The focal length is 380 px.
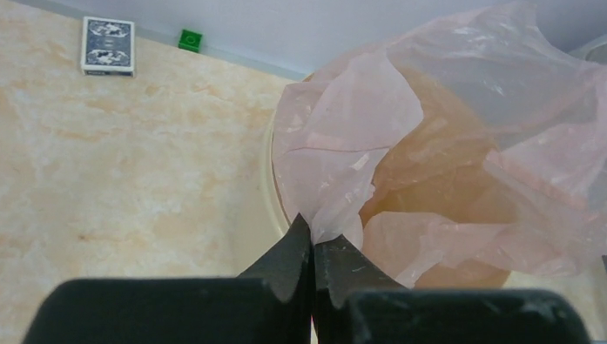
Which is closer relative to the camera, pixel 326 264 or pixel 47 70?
pixel 326 264

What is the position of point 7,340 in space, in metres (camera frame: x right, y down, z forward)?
(-0.288, 0.165, 0.375)

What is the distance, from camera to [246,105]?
22.86 inches

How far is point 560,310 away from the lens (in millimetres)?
31

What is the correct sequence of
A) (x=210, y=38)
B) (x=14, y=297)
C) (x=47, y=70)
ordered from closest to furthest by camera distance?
(x=14, y=297) < (x=47, y=70) < (x=210, y=38)

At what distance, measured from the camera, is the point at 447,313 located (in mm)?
32

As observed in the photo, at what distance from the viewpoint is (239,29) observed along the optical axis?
1.944 ft

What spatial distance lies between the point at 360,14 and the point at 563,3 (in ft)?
0.95

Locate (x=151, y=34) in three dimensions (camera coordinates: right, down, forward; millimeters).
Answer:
(-237, -214, 585)

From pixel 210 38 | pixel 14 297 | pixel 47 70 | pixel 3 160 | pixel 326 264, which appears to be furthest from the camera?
pixel 210 38

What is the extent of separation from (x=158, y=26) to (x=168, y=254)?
14.20 inches

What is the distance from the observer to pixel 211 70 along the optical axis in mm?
587

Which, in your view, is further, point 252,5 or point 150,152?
point 252,5

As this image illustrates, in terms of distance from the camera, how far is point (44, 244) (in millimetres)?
419

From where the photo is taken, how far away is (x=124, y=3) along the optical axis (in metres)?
0.56

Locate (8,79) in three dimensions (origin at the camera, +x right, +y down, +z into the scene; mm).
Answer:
(-374, -117, 481)

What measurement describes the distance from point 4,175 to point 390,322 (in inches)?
20.93

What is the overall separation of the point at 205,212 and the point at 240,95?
196 mm

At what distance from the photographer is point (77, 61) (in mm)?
521

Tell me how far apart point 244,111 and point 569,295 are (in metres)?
0.63

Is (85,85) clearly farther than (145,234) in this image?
Yes

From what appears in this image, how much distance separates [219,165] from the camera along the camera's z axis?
0.52 metres

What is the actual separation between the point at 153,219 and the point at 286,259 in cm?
41.8
